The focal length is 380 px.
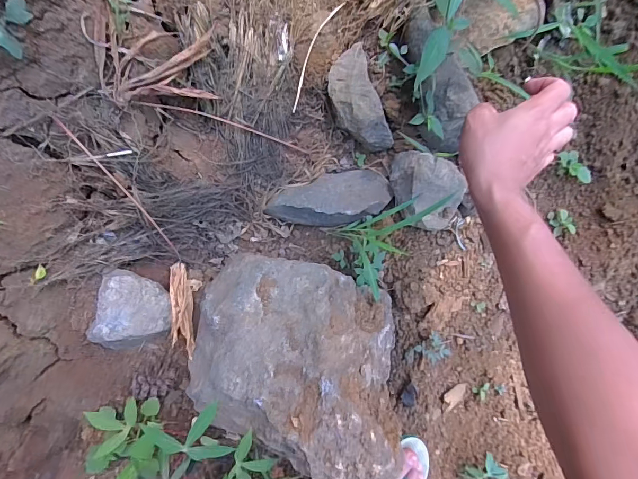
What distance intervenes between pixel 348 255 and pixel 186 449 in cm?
33.0

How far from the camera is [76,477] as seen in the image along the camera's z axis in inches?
20.76

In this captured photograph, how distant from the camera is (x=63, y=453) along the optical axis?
1.681 ft

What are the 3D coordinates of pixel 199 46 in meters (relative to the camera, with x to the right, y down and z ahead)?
(-0.142, -0.229, 0.450)

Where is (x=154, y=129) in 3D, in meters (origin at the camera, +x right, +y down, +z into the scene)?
(-0.203, -0.136, 0.470)

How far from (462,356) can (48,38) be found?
66.7 cm

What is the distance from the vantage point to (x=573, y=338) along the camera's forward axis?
10.52 inches

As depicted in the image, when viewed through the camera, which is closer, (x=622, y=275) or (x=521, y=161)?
(x=521, y=161)

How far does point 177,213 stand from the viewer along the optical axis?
0.513 meters

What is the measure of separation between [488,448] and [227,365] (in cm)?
43.7

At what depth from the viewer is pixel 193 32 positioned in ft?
1.465

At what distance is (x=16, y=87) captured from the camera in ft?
1.215

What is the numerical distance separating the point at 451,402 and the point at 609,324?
1.252ft

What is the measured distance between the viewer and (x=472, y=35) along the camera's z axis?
545mm

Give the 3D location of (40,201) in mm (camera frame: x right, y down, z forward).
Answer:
(-299, -41, 408)

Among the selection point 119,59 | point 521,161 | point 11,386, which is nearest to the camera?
point 521,161

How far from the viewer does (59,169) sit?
16.17 inches

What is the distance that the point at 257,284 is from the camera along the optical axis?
1.460ft

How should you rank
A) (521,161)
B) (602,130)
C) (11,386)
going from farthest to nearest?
1. (602,130)
2. (11,386)
3. (521,161)

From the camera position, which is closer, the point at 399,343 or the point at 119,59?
the point at 119,59

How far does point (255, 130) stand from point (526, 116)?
337 millimetres

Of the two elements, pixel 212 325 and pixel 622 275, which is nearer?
pixel 212 325

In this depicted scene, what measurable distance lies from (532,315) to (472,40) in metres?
0.431
